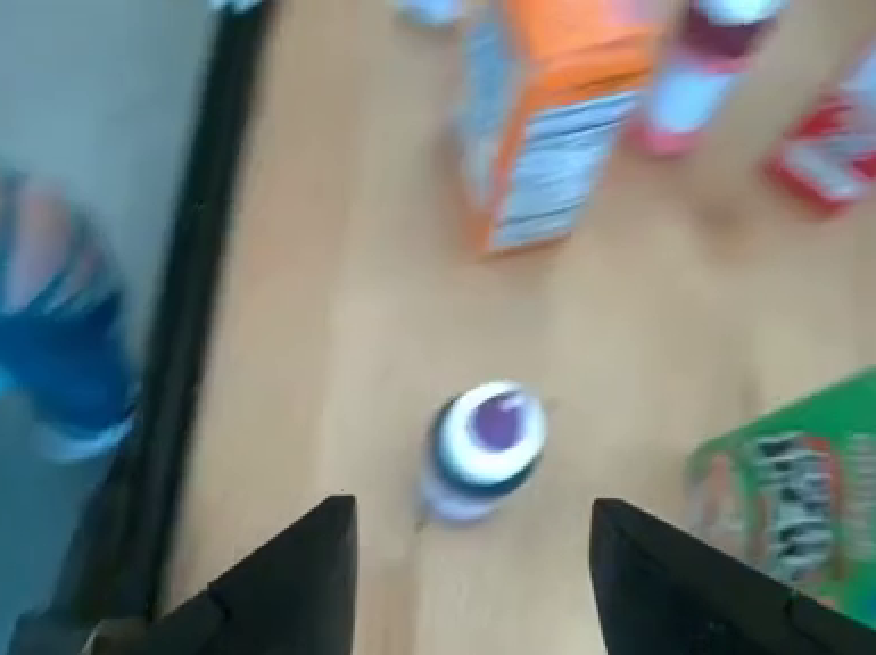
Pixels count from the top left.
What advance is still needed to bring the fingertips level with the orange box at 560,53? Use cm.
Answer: About 14.4 centimetres.
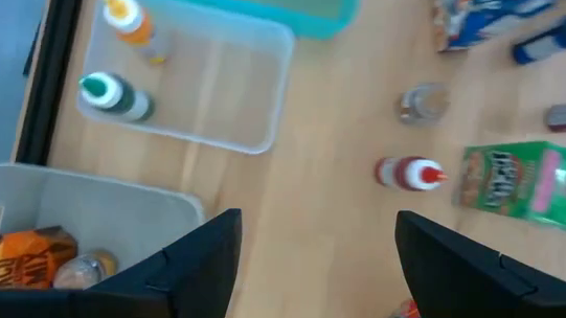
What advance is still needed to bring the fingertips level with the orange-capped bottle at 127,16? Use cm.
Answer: About 20.8 centimetres.
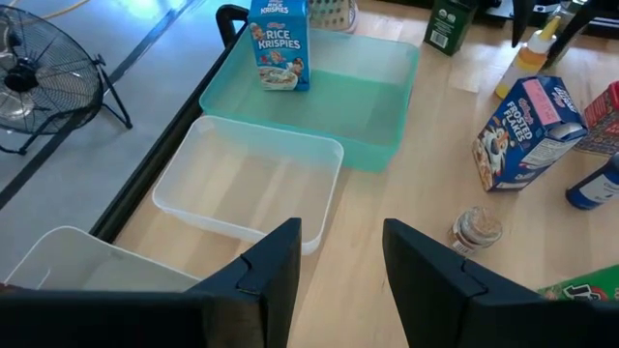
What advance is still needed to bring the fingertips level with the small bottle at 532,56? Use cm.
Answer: About 32.7 centimetres.
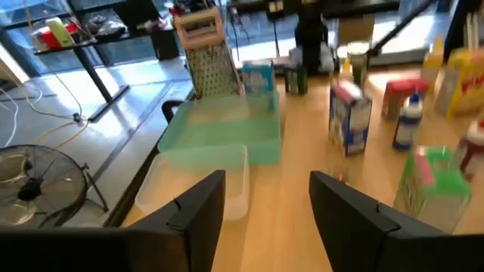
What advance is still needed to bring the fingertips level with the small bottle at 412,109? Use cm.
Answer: About 30.0 centimetres.
